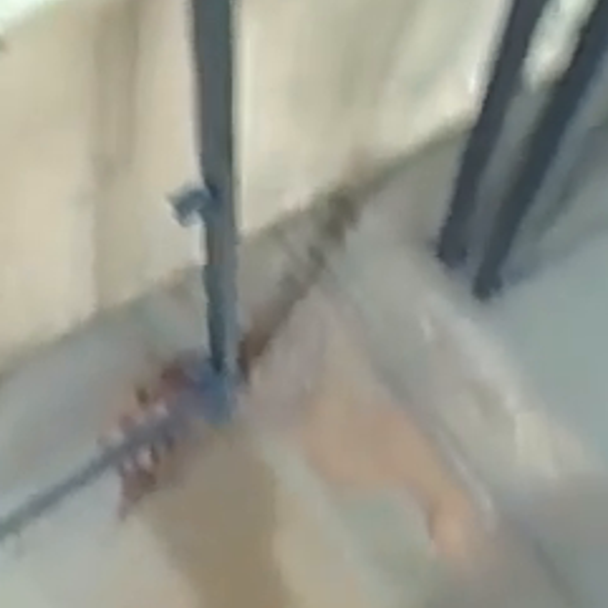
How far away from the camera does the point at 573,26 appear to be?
3.524 feet

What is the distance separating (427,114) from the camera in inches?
57.98

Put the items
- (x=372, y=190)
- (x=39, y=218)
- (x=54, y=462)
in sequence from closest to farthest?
1. (x=39, y=218)
2. (x=54, y=462)
3. (x=372, y=190)

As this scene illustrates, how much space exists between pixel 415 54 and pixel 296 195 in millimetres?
223

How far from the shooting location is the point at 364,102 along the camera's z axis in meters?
1.29

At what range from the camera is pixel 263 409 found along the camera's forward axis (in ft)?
4.77

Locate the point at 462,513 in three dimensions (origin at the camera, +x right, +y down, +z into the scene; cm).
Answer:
(15.3, 20.3, 143.3)

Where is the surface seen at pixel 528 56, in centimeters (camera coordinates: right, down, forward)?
(17.4, -19.2, 112.5)

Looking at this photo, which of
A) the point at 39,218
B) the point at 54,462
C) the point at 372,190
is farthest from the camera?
the point at 372,190

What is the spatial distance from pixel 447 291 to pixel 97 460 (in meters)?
0.41

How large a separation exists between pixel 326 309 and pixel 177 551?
0.29 m

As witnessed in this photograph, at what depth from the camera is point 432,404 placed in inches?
60.11

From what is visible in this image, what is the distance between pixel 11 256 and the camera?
3.522 feet

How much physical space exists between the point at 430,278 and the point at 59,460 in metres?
0.43

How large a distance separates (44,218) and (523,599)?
2.157 ft

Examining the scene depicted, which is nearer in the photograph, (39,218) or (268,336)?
(39,218)

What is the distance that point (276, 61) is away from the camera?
106.0cm

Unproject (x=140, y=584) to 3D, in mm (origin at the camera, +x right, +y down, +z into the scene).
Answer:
(-158, 269, 1388)

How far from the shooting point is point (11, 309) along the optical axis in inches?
47.17

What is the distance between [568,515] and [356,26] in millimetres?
581

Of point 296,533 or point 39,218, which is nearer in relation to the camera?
point 39,218

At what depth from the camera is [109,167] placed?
3.410 feet
